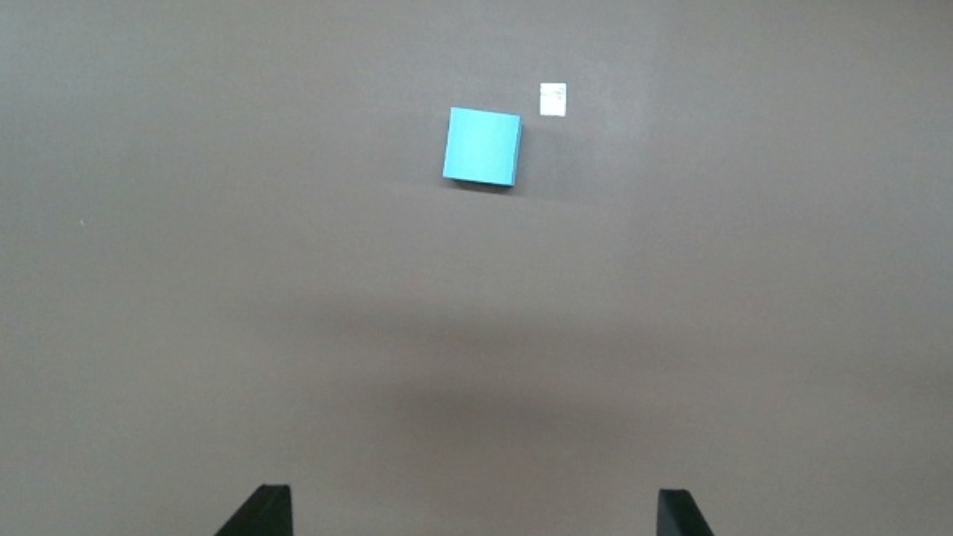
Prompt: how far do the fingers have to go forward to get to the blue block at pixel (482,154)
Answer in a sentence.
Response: Counting only the direction the gripper points, the blue block at pixel (482,154) is ahead of the jaw tips by 0.419 m.

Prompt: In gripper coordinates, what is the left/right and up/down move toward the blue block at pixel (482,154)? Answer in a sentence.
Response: The in-plane displacement from the gripper axis to the blue block at pixel (482,154) amounts to 0.022 m to the left and 0.129 m up.

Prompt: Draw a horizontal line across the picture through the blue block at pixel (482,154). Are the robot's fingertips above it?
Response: No.

